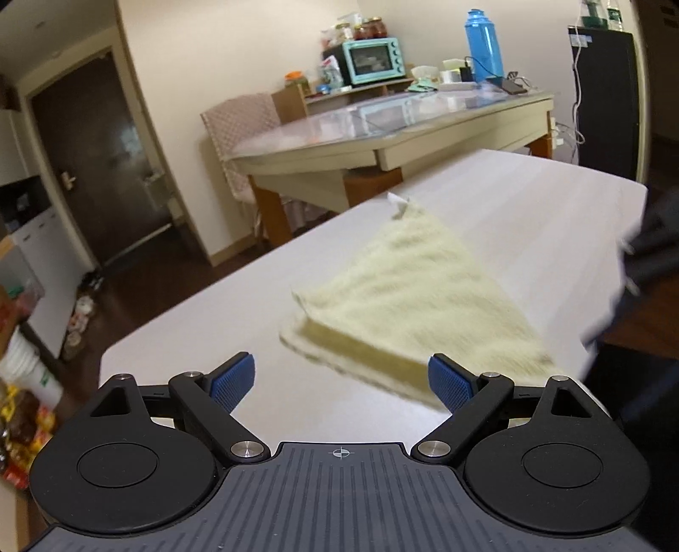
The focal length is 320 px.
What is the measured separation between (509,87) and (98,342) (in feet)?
8.111

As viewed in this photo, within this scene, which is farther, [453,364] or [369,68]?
[369,68]

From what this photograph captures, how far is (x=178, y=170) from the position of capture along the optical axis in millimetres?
1572

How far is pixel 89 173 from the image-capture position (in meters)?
2.245

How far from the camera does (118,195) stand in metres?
2.489

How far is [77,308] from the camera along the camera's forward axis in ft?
5.901

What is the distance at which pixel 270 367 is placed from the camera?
25.7 centimetres

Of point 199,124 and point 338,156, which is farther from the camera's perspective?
point 199,124

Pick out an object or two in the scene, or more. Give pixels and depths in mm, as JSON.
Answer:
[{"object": "desk", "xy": [530, 204], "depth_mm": 373}]

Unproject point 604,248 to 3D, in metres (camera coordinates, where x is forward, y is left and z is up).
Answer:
(0.261, -0.289, 0.035)

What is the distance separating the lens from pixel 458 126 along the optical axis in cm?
58.4

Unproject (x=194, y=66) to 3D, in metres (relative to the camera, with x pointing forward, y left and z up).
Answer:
(1.355, 0.834, 1.201)

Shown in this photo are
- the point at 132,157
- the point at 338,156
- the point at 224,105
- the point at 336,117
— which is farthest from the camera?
the point at 132,157

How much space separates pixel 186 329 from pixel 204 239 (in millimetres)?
1658

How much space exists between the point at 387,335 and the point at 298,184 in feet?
1.881

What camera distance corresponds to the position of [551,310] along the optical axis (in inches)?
8.82

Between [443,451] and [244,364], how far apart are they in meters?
0.097

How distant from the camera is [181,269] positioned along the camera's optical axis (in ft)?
6.609
